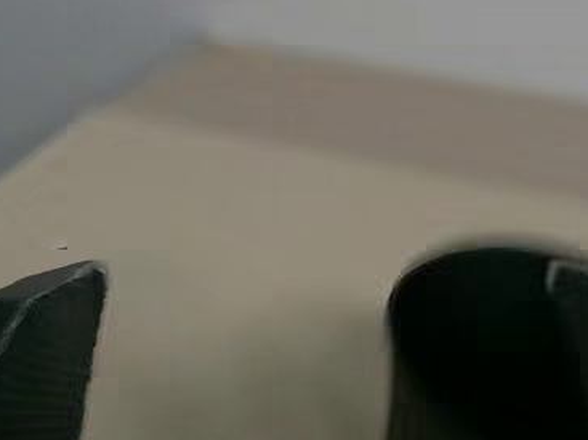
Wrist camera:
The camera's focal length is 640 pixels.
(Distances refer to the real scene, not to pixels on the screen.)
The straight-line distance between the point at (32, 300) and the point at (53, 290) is 0.7 centimetres.
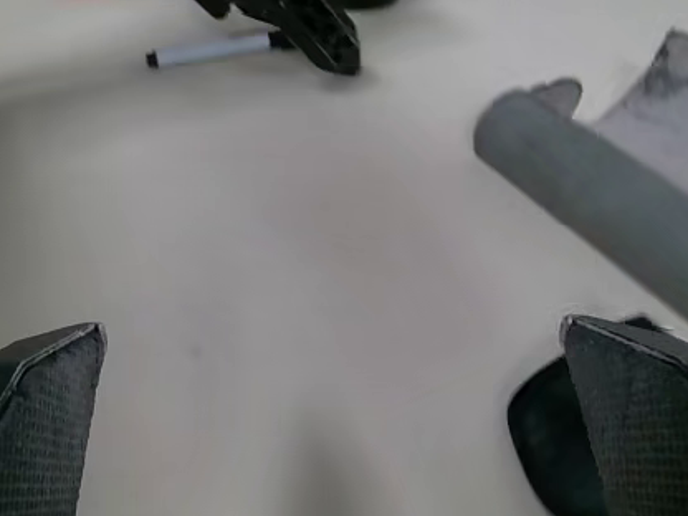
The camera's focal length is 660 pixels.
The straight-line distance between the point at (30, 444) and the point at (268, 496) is 11.9 centimetres.
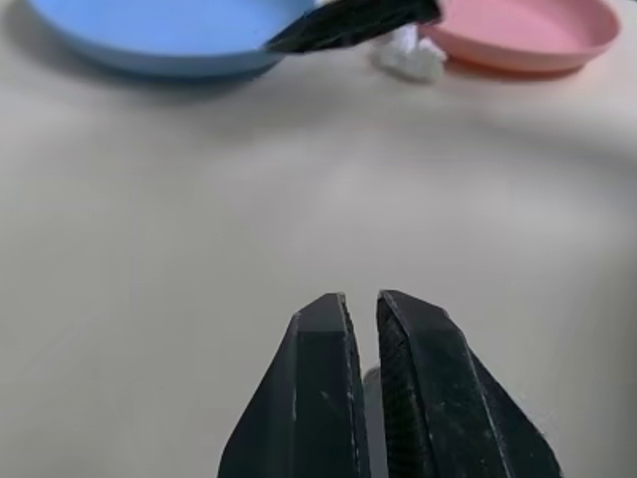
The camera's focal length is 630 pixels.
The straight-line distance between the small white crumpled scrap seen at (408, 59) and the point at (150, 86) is 16.2 centimetres.
